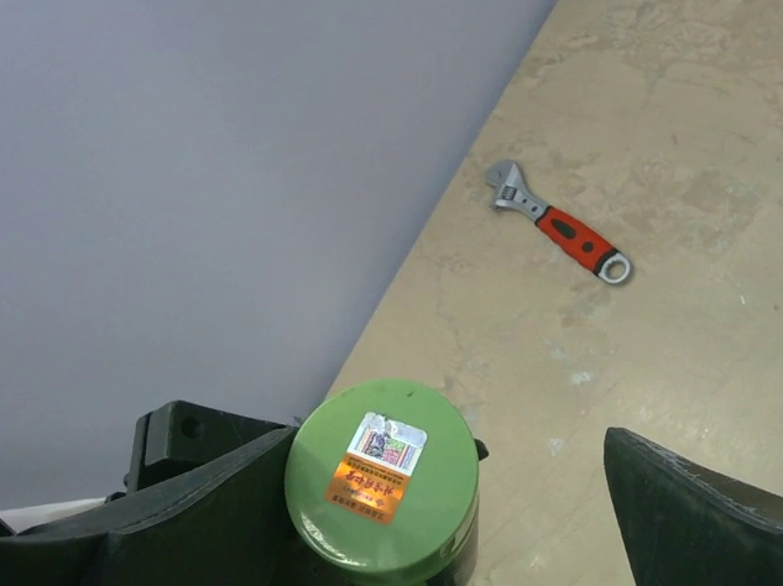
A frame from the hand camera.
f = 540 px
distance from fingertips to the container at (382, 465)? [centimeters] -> The container at (382, 465) sits 2.6 cm from the gripper's fingertips.
